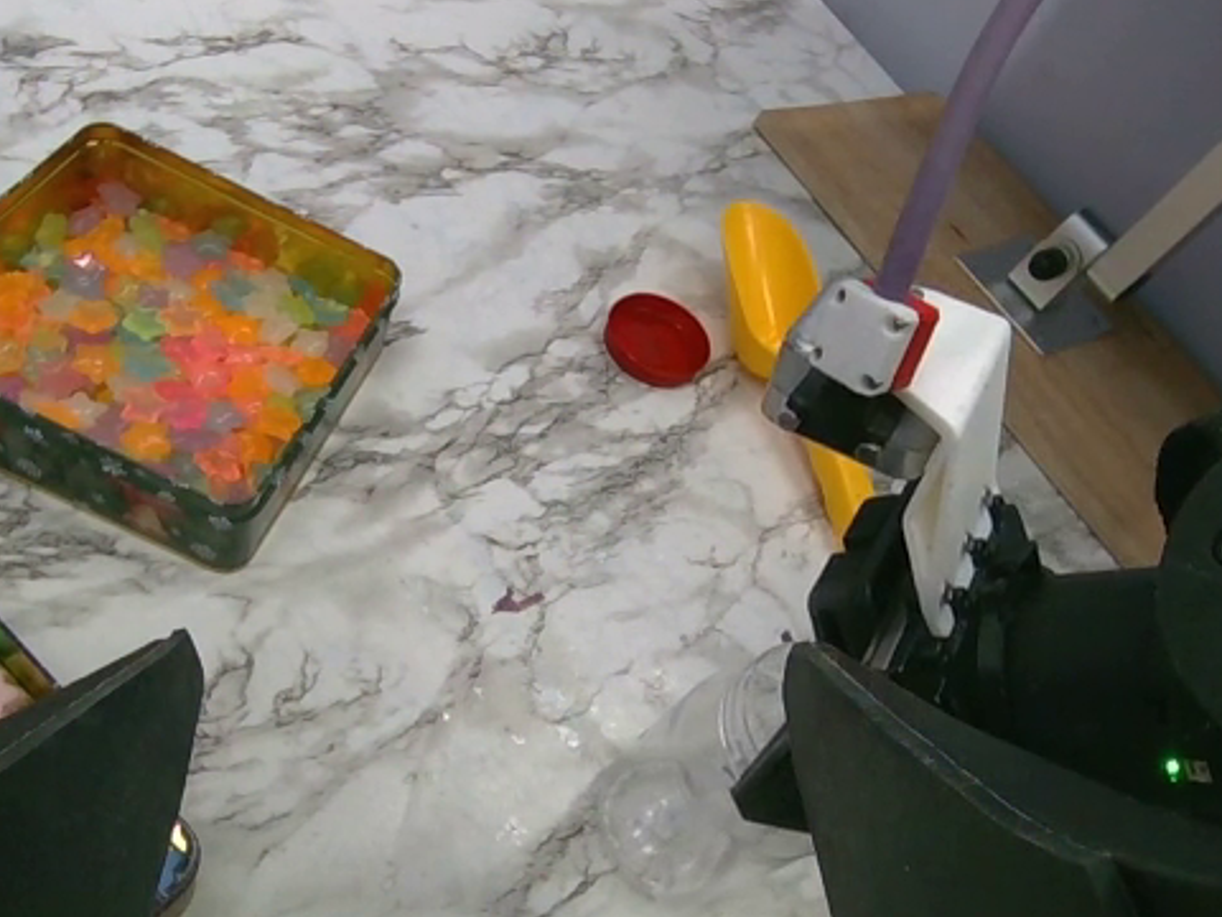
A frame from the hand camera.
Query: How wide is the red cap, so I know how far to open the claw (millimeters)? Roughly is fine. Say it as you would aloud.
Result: sixty-two millimetres
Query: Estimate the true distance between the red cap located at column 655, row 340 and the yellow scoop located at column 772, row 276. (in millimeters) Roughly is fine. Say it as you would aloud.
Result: seventy-eight millimetres
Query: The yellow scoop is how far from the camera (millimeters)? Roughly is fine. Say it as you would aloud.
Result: five hundred ninety-one millimetres
